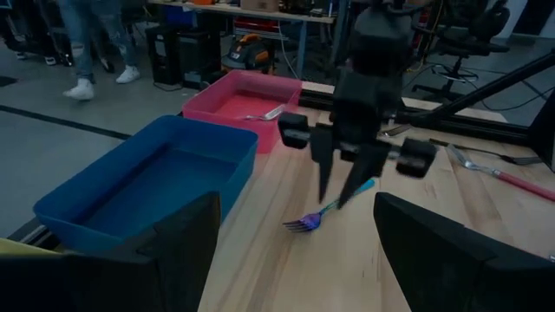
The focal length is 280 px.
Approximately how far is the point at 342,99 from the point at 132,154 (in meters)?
0.332

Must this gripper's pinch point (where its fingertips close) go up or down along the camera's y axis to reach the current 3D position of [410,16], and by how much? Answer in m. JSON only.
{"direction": "up", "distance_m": 0.173}

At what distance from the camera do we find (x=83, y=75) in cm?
247.7

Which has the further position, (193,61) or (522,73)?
(193,61)

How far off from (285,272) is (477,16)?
3.453m

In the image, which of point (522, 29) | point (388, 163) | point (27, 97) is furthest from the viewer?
point (522, 29)

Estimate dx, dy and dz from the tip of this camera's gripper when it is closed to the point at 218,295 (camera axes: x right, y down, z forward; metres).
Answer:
(-0.076, 0.130, 0.193)

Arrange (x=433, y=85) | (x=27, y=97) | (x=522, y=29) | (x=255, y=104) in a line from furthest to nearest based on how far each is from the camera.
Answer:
(x=522, y=29) → (x=433, y=85) → (x=27, y=97) → (x=255, y=104)

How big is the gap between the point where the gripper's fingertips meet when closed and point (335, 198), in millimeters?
346

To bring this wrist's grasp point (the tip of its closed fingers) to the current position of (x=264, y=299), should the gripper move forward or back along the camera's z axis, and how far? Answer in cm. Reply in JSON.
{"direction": "forward", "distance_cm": 19.3}

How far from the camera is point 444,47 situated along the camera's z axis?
286.1 centimetres

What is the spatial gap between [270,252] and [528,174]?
523mm

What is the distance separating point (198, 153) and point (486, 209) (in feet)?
1.611

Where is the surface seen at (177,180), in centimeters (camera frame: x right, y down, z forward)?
(-16.3, 3.5, 44.8)

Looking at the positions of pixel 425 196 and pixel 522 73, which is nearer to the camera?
pixel 425 196

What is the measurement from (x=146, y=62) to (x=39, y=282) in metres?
3.908

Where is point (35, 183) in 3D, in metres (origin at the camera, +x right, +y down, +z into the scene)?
(-1.434, 0.145, 1.630)

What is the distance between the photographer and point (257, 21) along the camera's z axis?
344.9 cm

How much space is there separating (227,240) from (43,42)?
4120 millimetres

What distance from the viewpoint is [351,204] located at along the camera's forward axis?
433 millimetres

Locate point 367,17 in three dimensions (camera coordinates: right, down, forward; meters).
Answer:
(0.098, -0.156, 0.310)

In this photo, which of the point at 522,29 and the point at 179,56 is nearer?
the point at 179,56

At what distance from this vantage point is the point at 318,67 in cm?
336.7

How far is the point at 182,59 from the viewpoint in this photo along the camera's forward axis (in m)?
2.765

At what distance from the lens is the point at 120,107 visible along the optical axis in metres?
2.469

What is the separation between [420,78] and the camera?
10.921ft

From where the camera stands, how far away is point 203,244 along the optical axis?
8.5 cm
